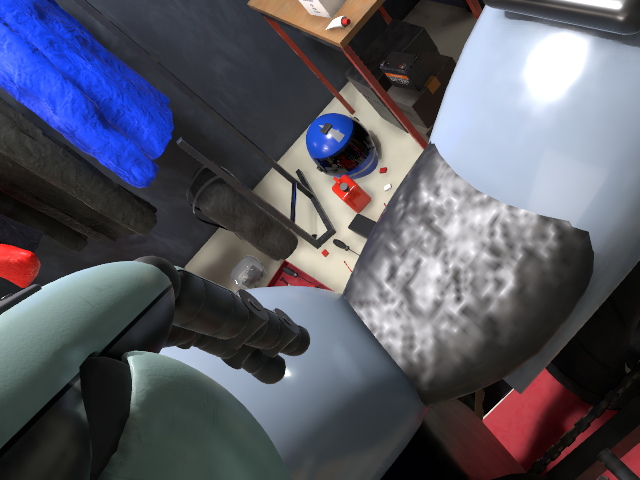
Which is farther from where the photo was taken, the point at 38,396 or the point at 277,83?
the point at 277,83

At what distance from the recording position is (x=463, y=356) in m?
0.54

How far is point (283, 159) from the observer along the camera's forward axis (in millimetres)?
2644

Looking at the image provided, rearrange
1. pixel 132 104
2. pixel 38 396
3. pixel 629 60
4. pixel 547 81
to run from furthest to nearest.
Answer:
pixel 132 104 → pixel 547 81 → pixel 629 60 → pixel 38 396

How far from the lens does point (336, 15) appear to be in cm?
147.5

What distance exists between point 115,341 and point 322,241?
6.652 feet

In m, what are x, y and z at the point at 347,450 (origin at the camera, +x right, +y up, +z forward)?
(0.027, -0.208, 0.491)

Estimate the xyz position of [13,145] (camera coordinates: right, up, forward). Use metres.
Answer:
(-0.928, 0.286, 1.505)

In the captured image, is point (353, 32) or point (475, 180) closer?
point (475, 180)

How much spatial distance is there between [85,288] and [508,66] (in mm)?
561

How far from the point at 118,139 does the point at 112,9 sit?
0.84m

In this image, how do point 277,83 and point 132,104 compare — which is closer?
point 132,104

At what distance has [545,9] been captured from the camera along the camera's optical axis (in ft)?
1.59

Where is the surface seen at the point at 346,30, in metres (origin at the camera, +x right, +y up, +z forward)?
(0.074, 0.588, 1.394)

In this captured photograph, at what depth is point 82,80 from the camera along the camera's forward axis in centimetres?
149.5

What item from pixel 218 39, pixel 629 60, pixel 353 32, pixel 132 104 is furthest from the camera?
pixel 218 39

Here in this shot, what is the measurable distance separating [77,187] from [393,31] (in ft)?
4.40

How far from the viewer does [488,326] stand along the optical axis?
53.0 cm

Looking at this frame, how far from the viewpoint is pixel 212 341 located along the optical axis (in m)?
0.17

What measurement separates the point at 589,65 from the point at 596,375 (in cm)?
54.0

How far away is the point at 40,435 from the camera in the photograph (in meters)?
0.06

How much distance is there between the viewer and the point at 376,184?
2.09 m
